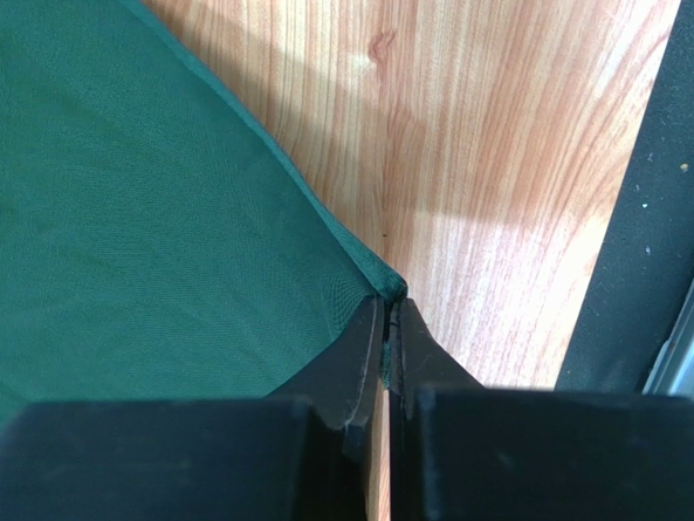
> the depth at pixel (183, 228)?
21.8 centimetres
> I'd like the distance from the camera to pixel (41, 102).
21.2 centimetres
> What is the distance between the camera and pixel (686, 34)?
14.7 centimetres
> In terms of depth, which comes first from the camera: pixel (122, 91) or pixel (125, 330)?
Pixel (122, 91)
> For pixel (309, 269) and pixel (615, 125), which is farther from the camera?
Pixel (309, 269)
